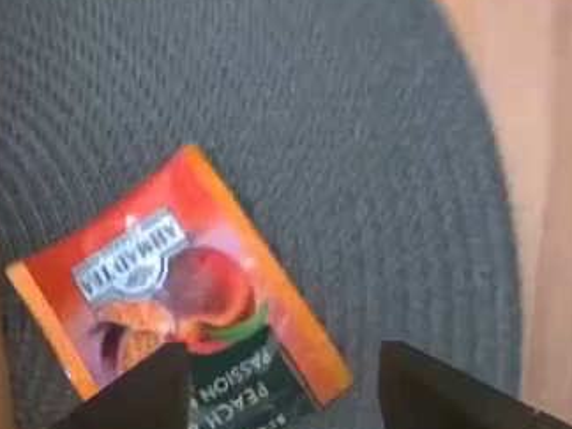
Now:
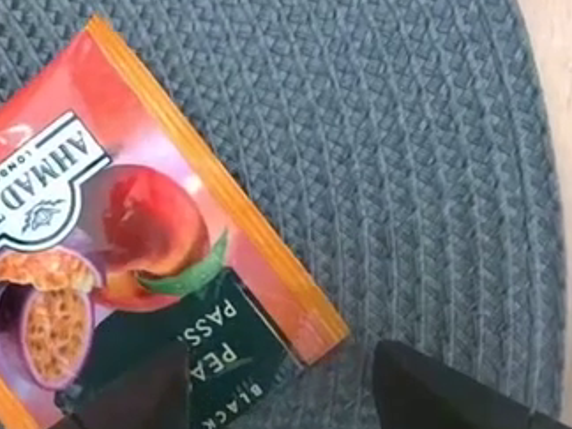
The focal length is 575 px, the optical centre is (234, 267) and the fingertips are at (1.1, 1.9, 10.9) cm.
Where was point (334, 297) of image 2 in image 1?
[342, 351]
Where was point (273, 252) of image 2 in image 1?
[300, 314]
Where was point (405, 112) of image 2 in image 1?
[403, 204]
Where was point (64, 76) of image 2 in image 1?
[164, 183]
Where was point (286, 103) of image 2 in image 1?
[313, 194]
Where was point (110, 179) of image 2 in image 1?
[188, 255]
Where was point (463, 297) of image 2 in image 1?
[442, 347]
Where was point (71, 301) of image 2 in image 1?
[153, 339]
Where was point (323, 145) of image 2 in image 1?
[340, 227]
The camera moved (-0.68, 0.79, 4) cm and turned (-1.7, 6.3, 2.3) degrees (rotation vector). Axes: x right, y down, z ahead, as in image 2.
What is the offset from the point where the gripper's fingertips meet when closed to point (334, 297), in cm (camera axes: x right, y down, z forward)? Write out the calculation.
Match in image 1: (342, 351)
Lens distortion: small
With the camera's turn undone = (342, 351) rotated by (1.7, -6.3, -2.3) degrees = (280, 329)
Parallax in x = 280 - 334 = -54 px
Pixels from centre = 280 - 234 = 46 px
Depth = (focal length * move right - pixels from centre * move ahead) / parallax = (575 * (-0.68) - 46 * 4) / (-54) = (-391 - 184) / (-54) = -575 / (-54) = 10.6 cm
Right of the camera = (x - centre x) * depth / focal length = (334 - 234) * 10.6 / 575 = 1.8 cm
Down from the camera = (y - centre y) * depth / focal length = (297 - 267) * 10.6 / 575 = 0.6 cm
Offset = (right, down, depth) - fingertips = (1.8, 0.6, 10.6) - (1.1, 1.9, 10.9) = (0.7, -1.3, -0.3) cm
If I closed now, would that point be between the fingertips? maybe
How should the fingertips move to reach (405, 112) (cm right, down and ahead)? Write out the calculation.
Match in image 1: (403, 204)
Lens distortion: small
With the camera's turn undone = (403, 204) rotated by (1.7, -6.3, -2.3) degrees = (334, 183)
Parallax in x = 334 - 405 = -71 px
Pixels from centre = 334 - 234 = 100 px
Depth = (focal length * move right - pixels from centre * move ahead) / parallax = (575 * (-0.68) - 100 * 4) / (-71) = (-391 - 400) / (-71) = -791 / (-71) = 11.1 cm
Right of the camera = (x - centre x) * depth / focal length = (405 - 234) * 11.1 / 575 = 3.3 cm
Down from the camera = (y - centre y) * depth / focal length = (112 - 267) * 11.1 / 575 = -3.0 cm
Offset = (right, down, depth) - fingertips = (3.3, -3.0, 11.1) - (1.1, 1.9, 10.9) = (2.2, -4.9, 0.2) cm
If I closed now, would that point be between the fingertips? no
